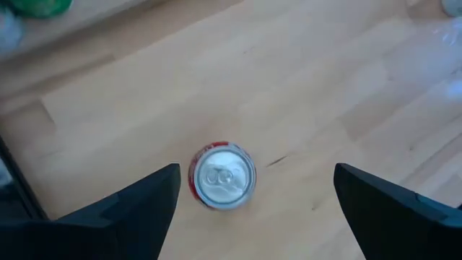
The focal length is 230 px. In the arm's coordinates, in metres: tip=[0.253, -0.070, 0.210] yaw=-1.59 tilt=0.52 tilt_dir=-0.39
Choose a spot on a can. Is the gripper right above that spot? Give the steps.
Can: at (221, 172)
Spot straight below the gripper: (222, 168)
Error right in the picture ≈ 0.000 m
Error up in the picture ≈ -0.003 m
Picture right, in the arm's axes = (cos(yaw), sin(yaw)) = (cos(-1.59), sin(-1.59)) = (-0.019, -1.000)
Picture up, in the arm's axes = (-sin(yaw), cos(yaw)) = (1.000, -0.019)
Move = error right × picture right + error up × picture up = 0.000 × (-0.019, -1.000) + (-0.003) × (1.000, -0.019) = (-0.003, 0.000) m
Goal = tip + move = (0.253, -0.070) + (-0.003, 0.000) = (0.250, -0.070) m
Distance to move = √((-0.003)² + 0.000²) = 0.003 m
Lined up (within 0.02 m)? 0.003 < 0.02, so yes
